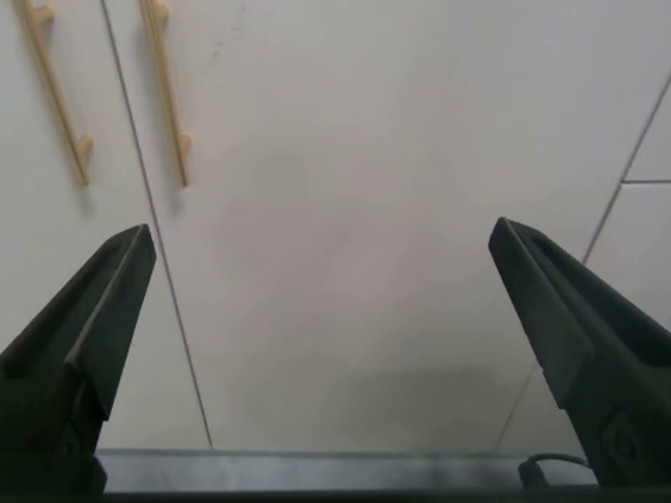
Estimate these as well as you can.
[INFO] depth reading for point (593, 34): 31.4 centimeters
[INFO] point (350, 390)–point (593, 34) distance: 42.4 centimeters
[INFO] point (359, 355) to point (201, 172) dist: 27.5 centimeters
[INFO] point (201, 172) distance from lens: 36.1 centimeters
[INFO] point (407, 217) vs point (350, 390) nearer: point (407, 217)
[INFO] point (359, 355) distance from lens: 51.7 centimeters
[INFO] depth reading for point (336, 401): 57.4 centimeters
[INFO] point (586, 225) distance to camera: 41.5 centimeters
